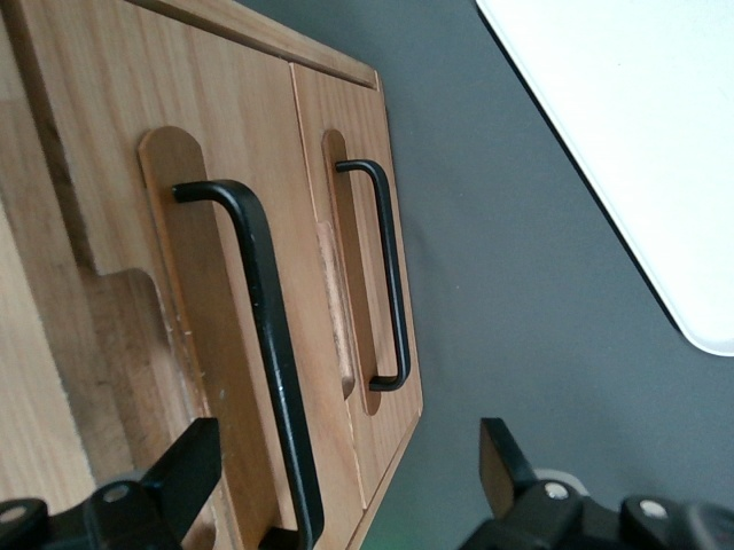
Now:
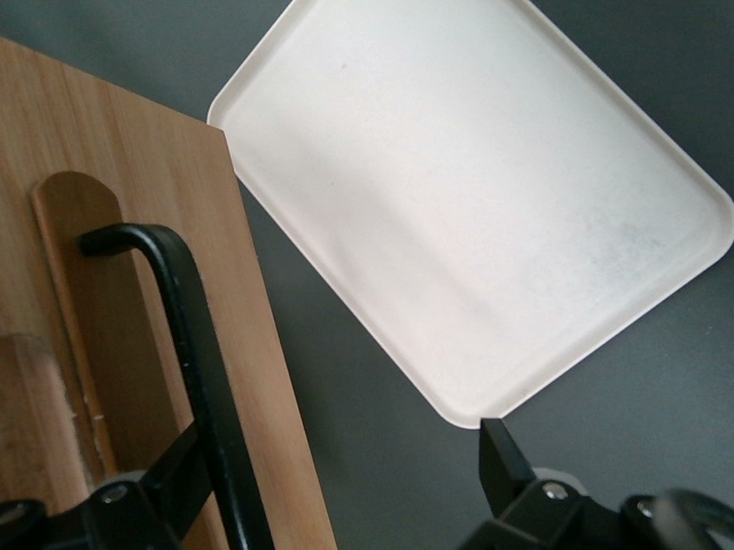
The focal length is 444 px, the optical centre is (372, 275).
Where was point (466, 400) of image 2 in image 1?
[715, 325]
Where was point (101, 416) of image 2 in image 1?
moved
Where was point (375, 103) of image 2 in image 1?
out of view
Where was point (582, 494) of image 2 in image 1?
on the gripper
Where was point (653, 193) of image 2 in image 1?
out of view
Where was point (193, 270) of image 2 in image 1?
moved
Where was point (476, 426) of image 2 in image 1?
[719, 353]
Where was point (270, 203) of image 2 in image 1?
[531, 78]
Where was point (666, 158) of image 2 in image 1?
out of view
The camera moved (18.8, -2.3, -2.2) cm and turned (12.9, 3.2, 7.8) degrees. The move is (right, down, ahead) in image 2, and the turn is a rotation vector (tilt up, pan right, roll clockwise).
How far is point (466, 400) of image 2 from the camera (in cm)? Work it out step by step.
Match in image 1: (715, 325)
Lens distortion: small
With the camera's turn undone = (715, 325) rotated by (-12.9, -3.2, -7.8) degrees = (700, 379)
Shift in x = 700 - 466 = 234 px
Pixels from centre = 700 - 372 = 328 px
Depth = (focal length * move right - pixels from centre * move ahead) / shift = (444 * 18.8 - 328 * (-2.2)) / 234 = (8347.2 - (-721.6)) / 234 = 9068.8 / 234 = 38.8 cm
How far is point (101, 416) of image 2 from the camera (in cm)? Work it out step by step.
Match in image 1: it moved, so can't triangulate
Depth by eye ≈ 13.1 cm
